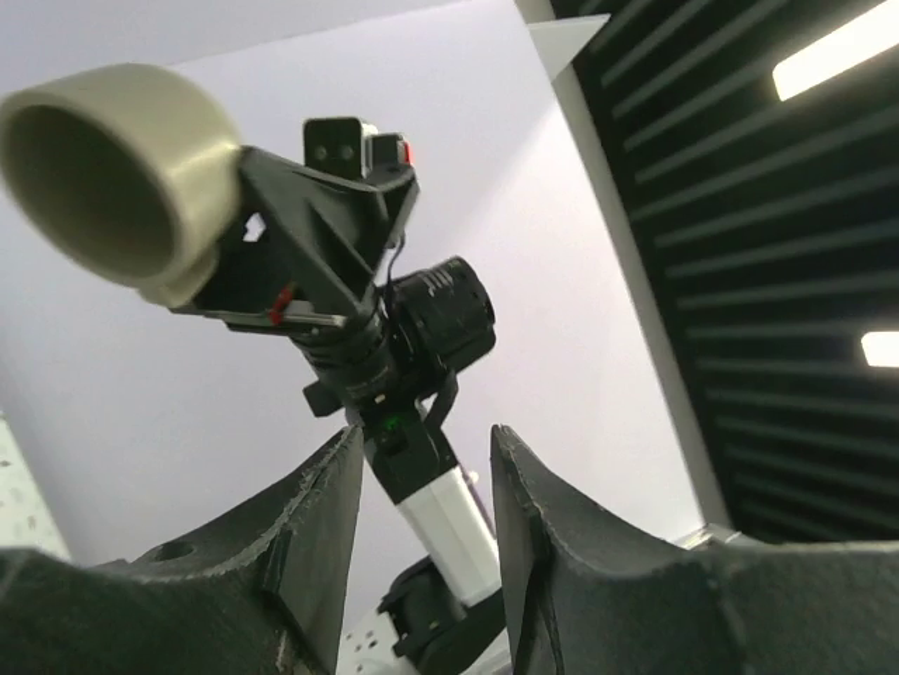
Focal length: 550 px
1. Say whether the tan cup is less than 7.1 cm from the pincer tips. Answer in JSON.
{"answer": false}
